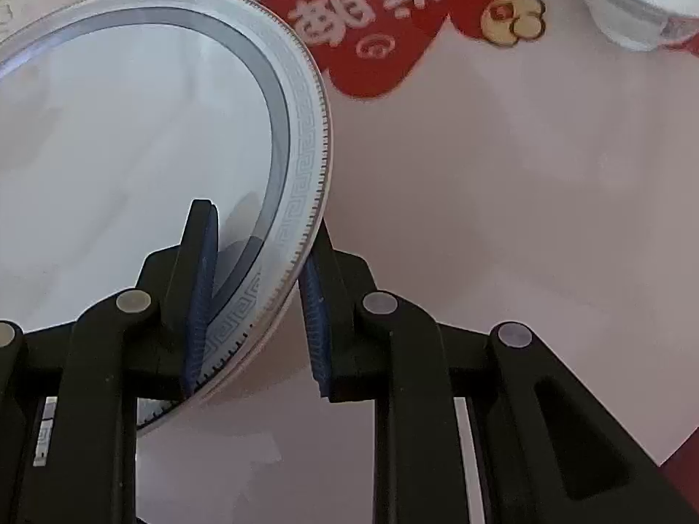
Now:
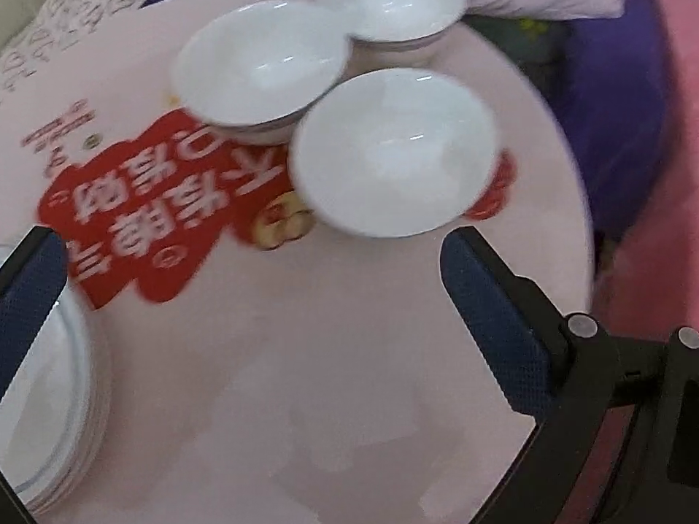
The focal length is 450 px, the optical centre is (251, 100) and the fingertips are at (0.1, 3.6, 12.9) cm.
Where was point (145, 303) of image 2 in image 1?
[349, 96]
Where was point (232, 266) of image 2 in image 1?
[464, 60]
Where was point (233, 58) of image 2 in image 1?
out of view
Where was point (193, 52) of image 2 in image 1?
out of view
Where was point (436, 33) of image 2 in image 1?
out of view
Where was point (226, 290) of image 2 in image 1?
[463, 85]
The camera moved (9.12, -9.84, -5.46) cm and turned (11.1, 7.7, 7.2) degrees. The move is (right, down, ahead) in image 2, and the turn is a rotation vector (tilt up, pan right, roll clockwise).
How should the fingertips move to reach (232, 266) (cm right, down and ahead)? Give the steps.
In image 1: (464, 60)
Lens distortion: too large to triangulate
Depth ≈ 28.2 cm
Right of the camera ≈ -1.3 cm
Down from the camera ≈ 10.9 cm
Offset = (right, down, depth) - fingertips = (-1.3, 10.9, 28.2) - (0.1, 3.6, 12.9) = (-1.4, 7.3, 15.3) cm
Between the fingers? no
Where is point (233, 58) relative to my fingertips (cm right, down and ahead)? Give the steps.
In image 1: out of view, so can't triangulate
Depth ≈ 35.7 cm
Right of the camera = (x - centre x) · depth / focal length = (233 - 251) · 35.7 / 450 = -1.4 cm
Down from the camera = (y - centre y) · depth / focal length = (58 - 100) · 35.7 / 450 = -3.3 cm
Offset = (right, down, depth) - fingertips = (-1.4, -3.3, 35.7) - (0.1, 3.6, 12.9) = (-1.5, -6.9, 22.8) cm
Between the fingers? no
